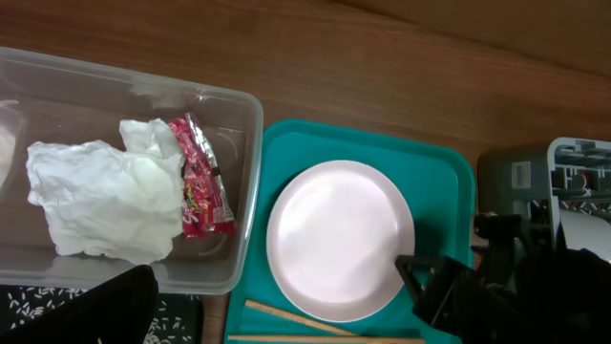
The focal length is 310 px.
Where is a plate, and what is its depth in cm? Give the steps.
Location: (340, 225)
Opposite edges: (315, 316), (364, 164)
Apparent span = √((364 - 315)² + (316 - 164)²) = 160 px
Physical span ≈ 19.1 cm
Depth = focal length · physical span / apparent span = 310 · 19.1 / 160 = 37.0 cm
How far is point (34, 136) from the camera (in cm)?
34.1
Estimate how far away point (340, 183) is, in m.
0.40
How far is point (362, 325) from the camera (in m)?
0.38
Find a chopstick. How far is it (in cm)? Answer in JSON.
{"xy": [258, 306], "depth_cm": 35.9}
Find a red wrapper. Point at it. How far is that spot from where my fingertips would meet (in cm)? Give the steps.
Where the fingertips would meet: pixel (303, 282), depth ≈ 9.5 cm
Red wrapper: pixel (206, 211), depth ≈ 35.0 cm
Forward = object depth - fingertip depth = 35.0 - 9.5 = 25.5 cm
Right of the fingertips ≈ -11.1 cm
Down from the fingertips ≈ 1.0 cm
Straight-line distance = √(forward² + right² + down²) = √(25.5² + (-11.1)² + 1.0²) = 27.8 cm
